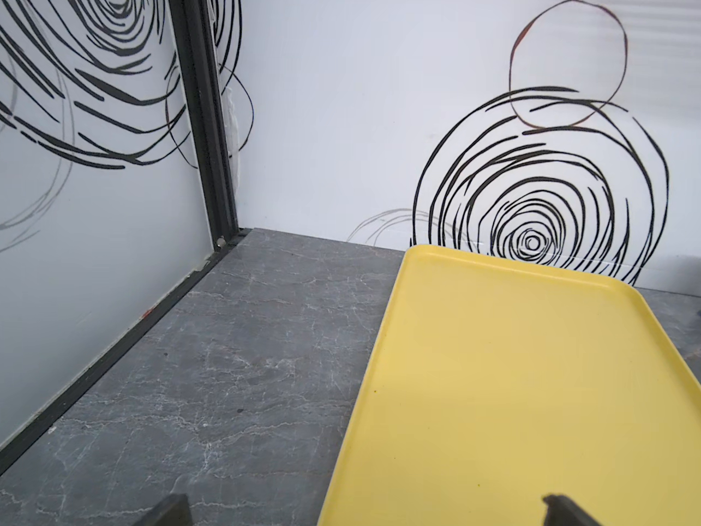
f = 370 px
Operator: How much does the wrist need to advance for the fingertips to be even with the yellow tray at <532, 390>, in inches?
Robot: Approx. 6.9 inches.
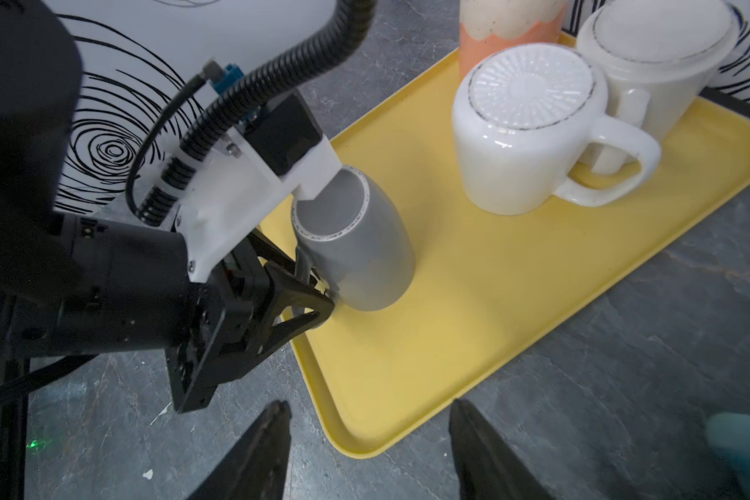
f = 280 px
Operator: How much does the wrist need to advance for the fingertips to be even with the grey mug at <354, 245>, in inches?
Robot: Approx. 4.1 inches.
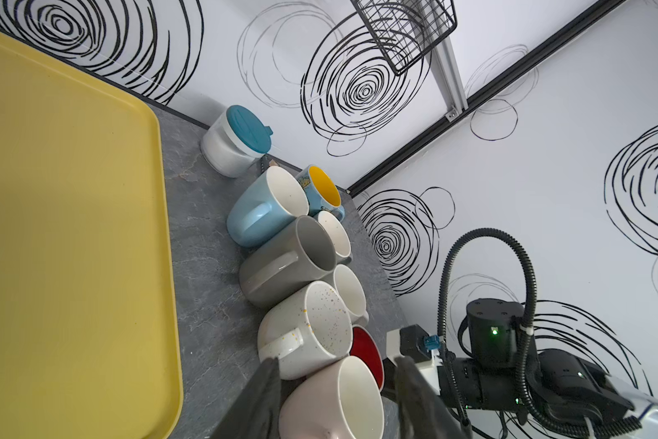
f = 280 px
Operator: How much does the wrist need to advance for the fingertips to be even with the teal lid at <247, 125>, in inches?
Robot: Approx. 15.5 inches.
